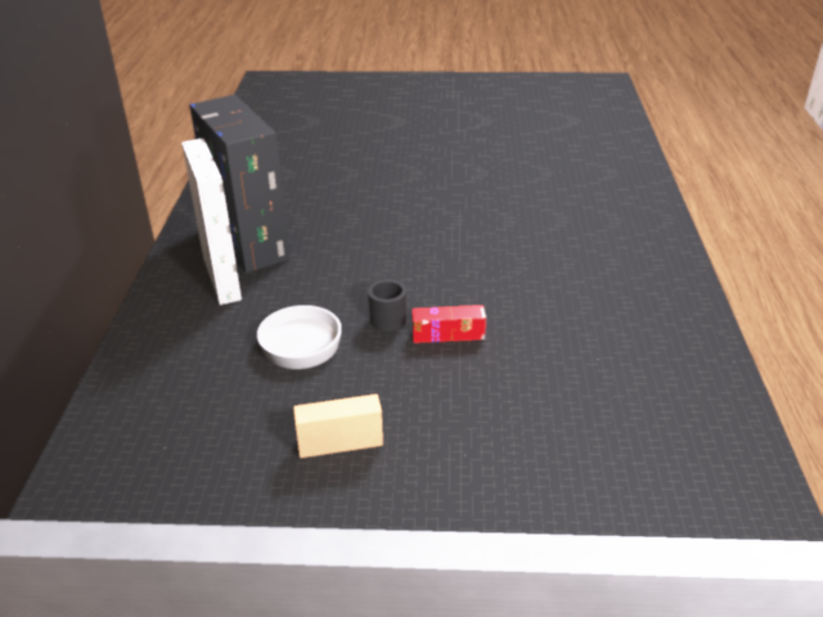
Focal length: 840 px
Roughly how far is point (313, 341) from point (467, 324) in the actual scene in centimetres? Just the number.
18.2
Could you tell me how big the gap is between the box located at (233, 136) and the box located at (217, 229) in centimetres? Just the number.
1.1
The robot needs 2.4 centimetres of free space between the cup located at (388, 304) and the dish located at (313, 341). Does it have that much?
yes
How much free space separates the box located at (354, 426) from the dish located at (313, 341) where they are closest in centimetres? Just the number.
10.8
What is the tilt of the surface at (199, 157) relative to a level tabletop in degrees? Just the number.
0
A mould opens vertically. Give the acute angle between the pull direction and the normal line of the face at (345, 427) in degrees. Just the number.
90
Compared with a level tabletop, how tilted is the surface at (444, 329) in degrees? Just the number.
90
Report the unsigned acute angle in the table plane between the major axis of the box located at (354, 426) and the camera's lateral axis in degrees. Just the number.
11
